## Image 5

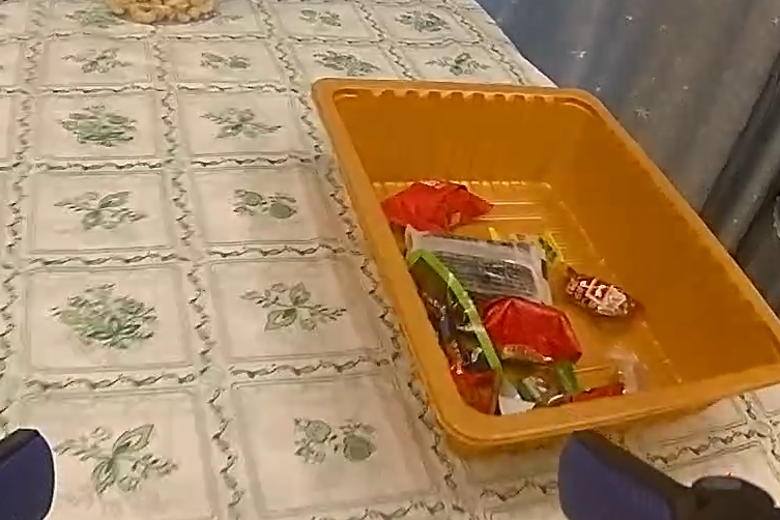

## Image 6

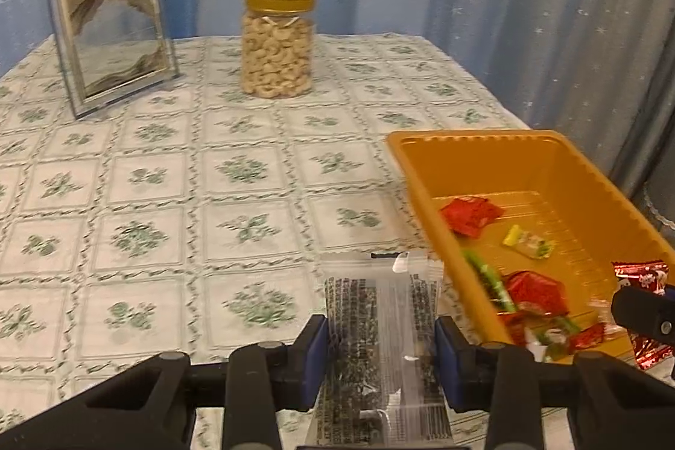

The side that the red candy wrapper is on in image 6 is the right.
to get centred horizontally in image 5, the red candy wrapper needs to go left.
